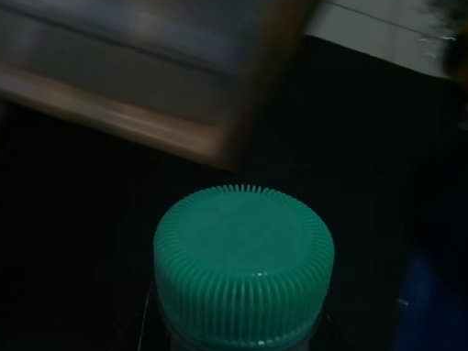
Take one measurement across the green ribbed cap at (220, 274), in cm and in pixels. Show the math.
Actual size ≈ 3.2 cm
Edges: (155, 274), (329, 274)
Size in pixels = 329 - 155 = 174 px
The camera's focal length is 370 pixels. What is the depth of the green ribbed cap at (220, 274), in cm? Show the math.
Depth = focal length × actual size / size in pixels = 370 × 3.2 / 174 = 6.8 cm
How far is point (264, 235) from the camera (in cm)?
6.8
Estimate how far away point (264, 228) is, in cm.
7.0
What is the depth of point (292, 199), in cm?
8.0
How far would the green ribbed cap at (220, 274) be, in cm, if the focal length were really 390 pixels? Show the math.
Depth = focal length × actual size / size in pixels = 390 × 3.2 / 174 = 7.2 cm
